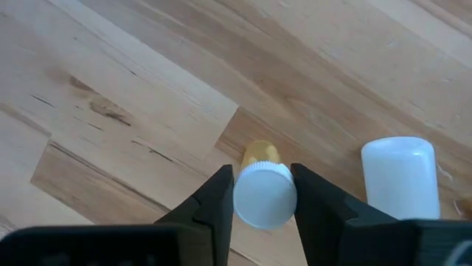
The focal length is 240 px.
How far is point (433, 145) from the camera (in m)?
0.144
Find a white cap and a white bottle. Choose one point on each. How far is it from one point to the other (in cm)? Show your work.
White cap: pixel (264, 193), depth ≈ 9.1 cm
White bottle: pixel (398, 177), depth ≈ 12.5 cm
Difference across the image ≈ 7.4 cm
Depth difference = 12.5 - 9.1 = 3.4 cm
Total distance = sqrt(difference across the image^2 + depth difference^2) = sqrt(7.4^2 + 3.4^2) = 8.1 cm
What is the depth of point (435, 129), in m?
0.142
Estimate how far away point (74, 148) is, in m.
0.167
